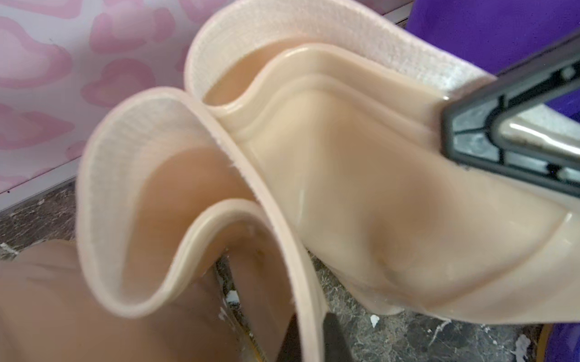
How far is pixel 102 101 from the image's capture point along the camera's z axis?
13.76 inches

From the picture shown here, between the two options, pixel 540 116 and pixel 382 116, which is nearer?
pixel 540 116

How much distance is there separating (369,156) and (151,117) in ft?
0.26

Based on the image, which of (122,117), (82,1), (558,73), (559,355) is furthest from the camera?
(559,355)

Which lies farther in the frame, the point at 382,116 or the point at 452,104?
the point at 382,116

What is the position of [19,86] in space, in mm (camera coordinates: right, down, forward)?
(-246, -83, 293)

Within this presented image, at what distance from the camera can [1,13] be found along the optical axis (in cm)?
23.9

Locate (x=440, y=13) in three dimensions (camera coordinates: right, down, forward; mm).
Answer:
(107, -112, 201)

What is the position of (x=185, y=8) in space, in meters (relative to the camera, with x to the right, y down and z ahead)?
(-0.103, -0.161, 0.299)

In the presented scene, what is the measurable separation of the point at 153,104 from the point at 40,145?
35.3 centimetres

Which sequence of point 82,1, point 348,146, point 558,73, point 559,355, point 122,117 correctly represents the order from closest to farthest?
point 558,73, point 122,117, point 348,146, point 82,1, point 559,355

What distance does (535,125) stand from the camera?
3.16 inches

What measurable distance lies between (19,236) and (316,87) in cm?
40.1

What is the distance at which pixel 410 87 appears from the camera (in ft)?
0.30

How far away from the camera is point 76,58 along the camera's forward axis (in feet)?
0.96

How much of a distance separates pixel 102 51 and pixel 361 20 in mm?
298

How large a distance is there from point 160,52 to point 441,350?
0.41m

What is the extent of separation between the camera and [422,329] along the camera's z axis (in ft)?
1.02

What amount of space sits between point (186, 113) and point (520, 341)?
37.8cm

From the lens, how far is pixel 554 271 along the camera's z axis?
0.317 feet

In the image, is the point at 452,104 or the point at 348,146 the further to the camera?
the point at 348,146

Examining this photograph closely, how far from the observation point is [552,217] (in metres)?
0.09

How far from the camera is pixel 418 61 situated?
0.292ft
